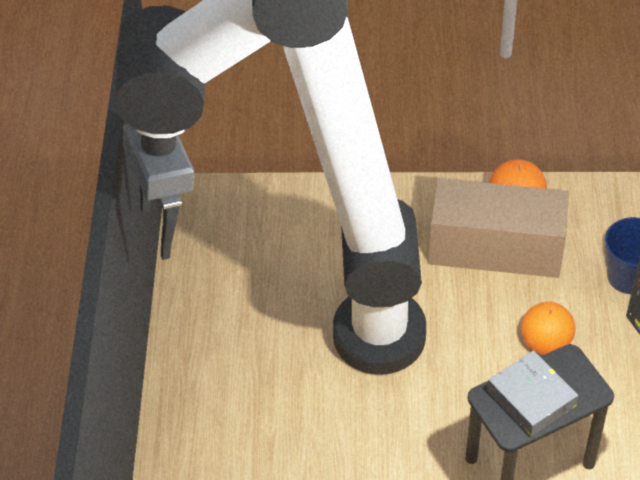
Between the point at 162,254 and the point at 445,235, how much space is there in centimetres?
44.5

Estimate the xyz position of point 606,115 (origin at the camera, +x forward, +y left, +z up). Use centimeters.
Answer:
(339.0, -64.5, 28.0)

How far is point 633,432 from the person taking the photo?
1972 millimetres

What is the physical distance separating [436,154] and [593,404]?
1561mm

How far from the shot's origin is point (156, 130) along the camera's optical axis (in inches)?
65.90

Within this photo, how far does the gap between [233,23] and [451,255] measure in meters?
0.667

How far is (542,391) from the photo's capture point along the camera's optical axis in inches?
70.83

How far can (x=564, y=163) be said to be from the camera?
330.2 cm

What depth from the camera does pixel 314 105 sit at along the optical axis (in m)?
1.671

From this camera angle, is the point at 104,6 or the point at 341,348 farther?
the point at 104,6

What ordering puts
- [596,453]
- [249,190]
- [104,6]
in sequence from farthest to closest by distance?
1. [104,6]
2. [249,190]
3. [596,453]

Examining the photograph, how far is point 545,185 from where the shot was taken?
2175 mm

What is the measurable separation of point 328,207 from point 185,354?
0.327m

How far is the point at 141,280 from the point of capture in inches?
79.65

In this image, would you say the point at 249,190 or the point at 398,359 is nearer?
the point at 398,359

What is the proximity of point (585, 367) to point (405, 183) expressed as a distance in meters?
0.510

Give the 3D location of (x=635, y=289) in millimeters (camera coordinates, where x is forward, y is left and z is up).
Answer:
(2031, -426, -67)

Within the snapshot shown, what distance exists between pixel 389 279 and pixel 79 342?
42.9 centimetres

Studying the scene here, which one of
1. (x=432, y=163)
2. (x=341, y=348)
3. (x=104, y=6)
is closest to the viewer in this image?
(x=341, y=348)

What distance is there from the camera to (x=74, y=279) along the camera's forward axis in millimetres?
3130

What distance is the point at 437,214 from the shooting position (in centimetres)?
209.2

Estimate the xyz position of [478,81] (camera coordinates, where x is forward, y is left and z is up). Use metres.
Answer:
(3.467, -0.365, 0.365)

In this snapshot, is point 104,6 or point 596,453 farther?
point 104,6
